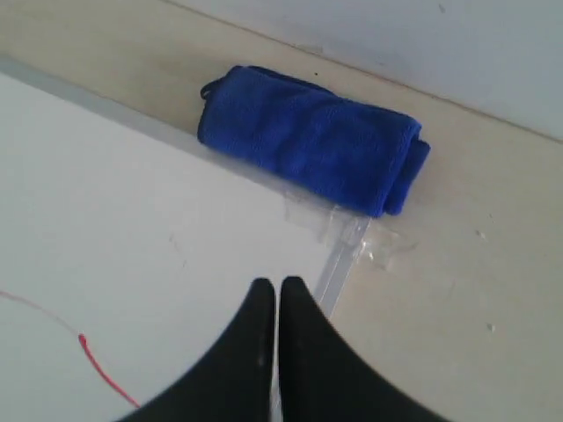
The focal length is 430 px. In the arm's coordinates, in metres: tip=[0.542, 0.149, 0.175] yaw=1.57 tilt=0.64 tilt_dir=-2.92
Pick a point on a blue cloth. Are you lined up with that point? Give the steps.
Blue cloth: pixel (312, 140)
Spot straight below the gripper: (315, 311)
Offset right in the picture ≈ 0.001 m
Offset up in the picture ≈ 0.108 m
Picture right, in the arm's axes = (cos(yaw), sin(yaw)) = (cos(1.57), sin(1.57)) = (0.001, 1.000)
Picture up, in the arm's axes = (-sin(yaw), cos(yaw)) = (-1.000, 0.001)
Move = offset right × picture right + offset up × picture up = 0.001 × (0.001, 1.000) + 0.108 × (-1.000, 0.001) = (-0.108, 0.001) m
Target = tip + move = (0.542, 0.149) + (-0.108, 0.001) = (0.434, 0.150) m
Distance to move = √((-0.108)² + 0.001²) = 0.108 m
Lined up (within 0.02 m)? 0.108 ≥ 0.02, so no
